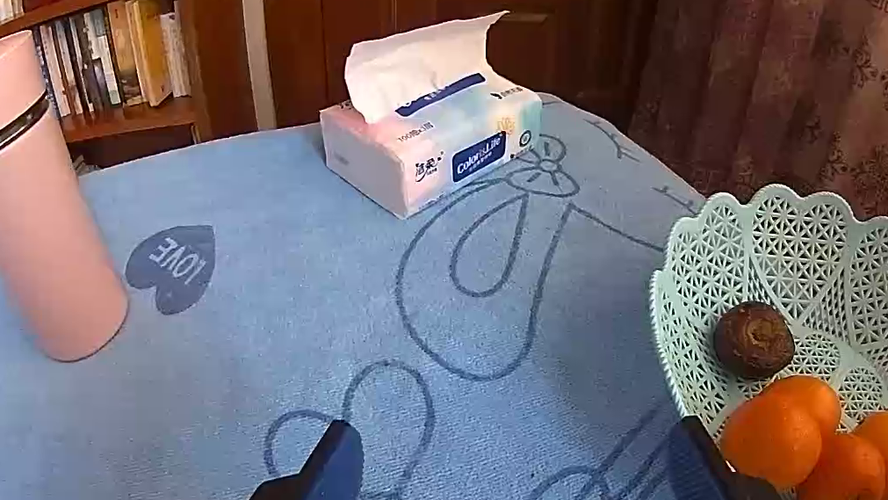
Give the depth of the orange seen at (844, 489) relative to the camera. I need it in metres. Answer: 0.170 metres
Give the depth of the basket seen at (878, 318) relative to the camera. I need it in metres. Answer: 0.267 metres
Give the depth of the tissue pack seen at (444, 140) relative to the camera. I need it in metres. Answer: 0.314 metres
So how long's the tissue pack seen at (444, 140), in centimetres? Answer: 14.8 centimetres
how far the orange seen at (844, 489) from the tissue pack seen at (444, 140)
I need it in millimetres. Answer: 278 millimetres
